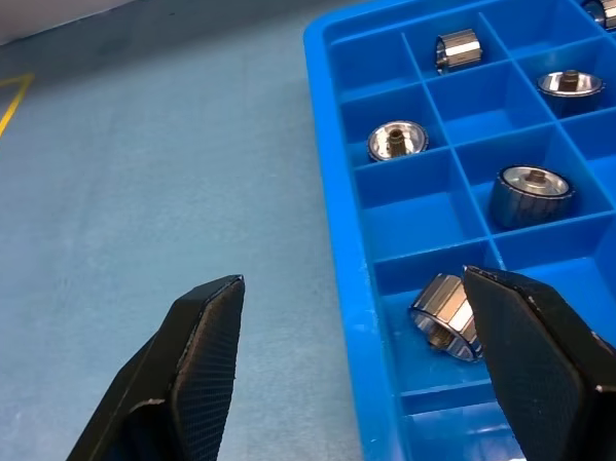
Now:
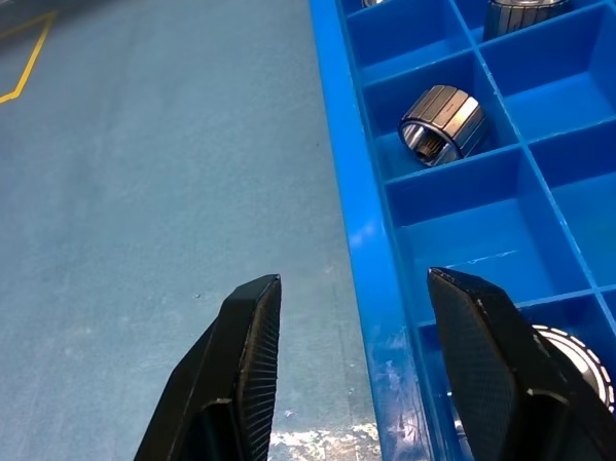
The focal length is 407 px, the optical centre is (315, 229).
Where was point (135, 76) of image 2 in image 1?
[119, 163]
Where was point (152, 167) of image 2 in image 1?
[136, 279]
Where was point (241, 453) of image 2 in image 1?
on the gripper
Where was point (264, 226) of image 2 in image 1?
[265, 371]
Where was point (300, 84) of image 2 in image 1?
[302, 201]
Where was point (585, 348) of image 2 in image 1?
out of view
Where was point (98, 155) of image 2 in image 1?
[73, 254]
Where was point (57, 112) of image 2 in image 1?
[27, 193]
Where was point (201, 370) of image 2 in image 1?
on the gripper
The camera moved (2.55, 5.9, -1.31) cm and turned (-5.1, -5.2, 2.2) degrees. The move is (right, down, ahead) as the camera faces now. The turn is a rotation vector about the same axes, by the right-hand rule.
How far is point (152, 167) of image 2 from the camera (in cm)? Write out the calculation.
Match in image 1: (136, 279)
Lens distortion: small
Corrected for the turn = (136, 279) rotated by (5.1, 5.2, -2.2) degrees = (181, 247)
Parallax in y = 247 - 167 = 80 px
Pixels from centre = 247 - 229 = 18 px
Depth = (focal length * move down - pixels from centre * move ahead) / parallax = (407 * 5.9 - 18 * (-1.31)) / 80 = (2401.3 - (-23.58)) / 80 = 2424.88 / 80 = 30.3 cm
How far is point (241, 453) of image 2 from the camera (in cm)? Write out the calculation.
Match in image 1: it moves with the camera, so can't triangulate
Depth ~ 6.8 cm
